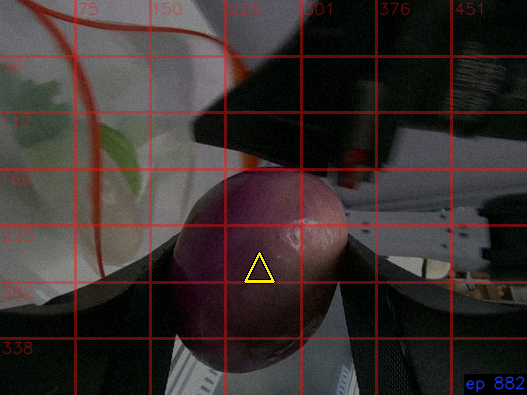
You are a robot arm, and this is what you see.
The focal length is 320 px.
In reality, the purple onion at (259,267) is 5.6 cm wide.
